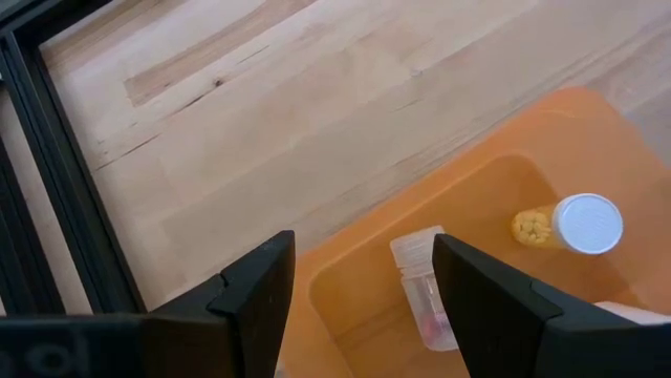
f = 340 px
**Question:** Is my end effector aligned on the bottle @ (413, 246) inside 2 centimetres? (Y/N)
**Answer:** N

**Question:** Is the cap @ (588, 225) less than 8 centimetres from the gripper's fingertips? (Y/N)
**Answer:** N

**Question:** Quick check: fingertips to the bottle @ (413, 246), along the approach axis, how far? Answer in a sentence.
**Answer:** Looking down the gripper's axis, the fingertips are behind the bottle @ (413, 246) by 7.3 centimetres.

